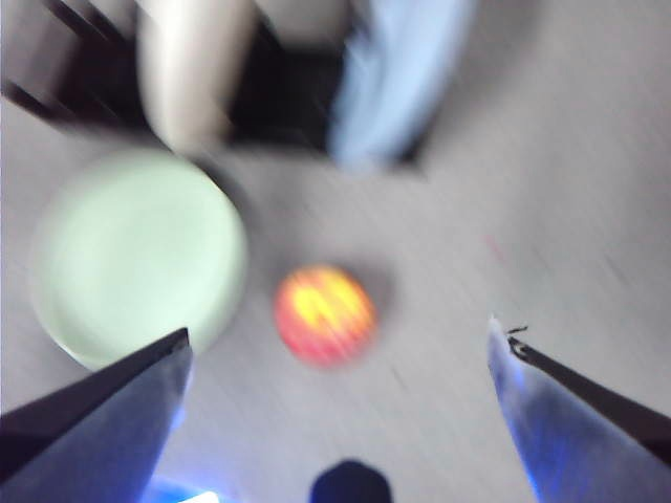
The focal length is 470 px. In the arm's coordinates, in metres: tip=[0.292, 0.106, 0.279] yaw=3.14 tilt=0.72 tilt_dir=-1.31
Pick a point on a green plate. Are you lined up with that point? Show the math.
Green plate: pixel (138, 259)
Spot straight below the gripper: (411, 385)
Offset right in the picture ≈ -0.254 m
Offset up in the picture ≈ 0.115 m
Picture right, in the arm's axes = (cos(yaw), sin(yaw)) = (cos(3.14), sin(3.14)) = (-1.000, 0.002)
Picture up, in the arm's axes = (-sin(yaw), cos(yaw)) = (-0.002, -1.000)
Move = offset right × picture right + offset up × picture up = -0.254 × (-1.000, 0.002) + 0.115 × (-0.002, -1.000) = (0.254, -0.116) m
Target = tip + move = (0.292, 0.106) + (0.254, -0.116) = (0.546, -0.010) m
Length of the move = √(0.254² + (-0.116)²) = 0.279 m
Lined up (within 0.02 m)? 0.279 ≥ 0.02, so no
